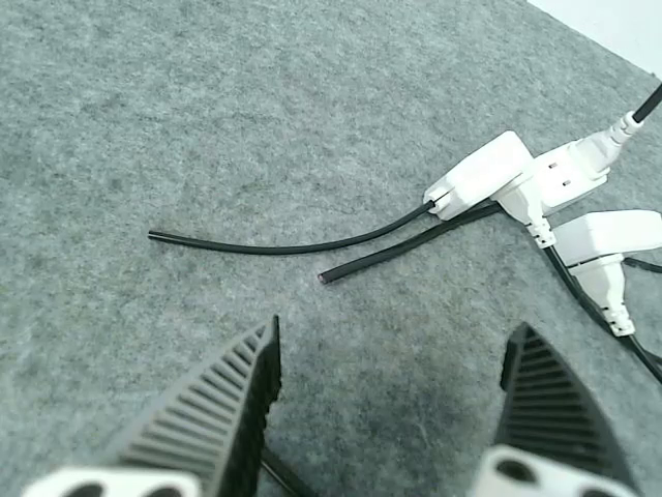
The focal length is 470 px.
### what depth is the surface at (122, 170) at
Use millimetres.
197 millimetres.

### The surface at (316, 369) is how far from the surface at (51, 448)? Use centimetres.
9.1 centimetres.

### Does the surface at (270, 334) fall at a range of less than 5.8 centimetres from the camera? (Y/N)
N.

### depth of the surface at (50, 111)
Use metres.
0.200 metres.

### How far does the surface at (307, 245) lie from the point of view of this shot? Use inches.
8.0 inches.

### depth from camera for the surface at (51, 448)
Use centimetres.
14.4 centimetres.

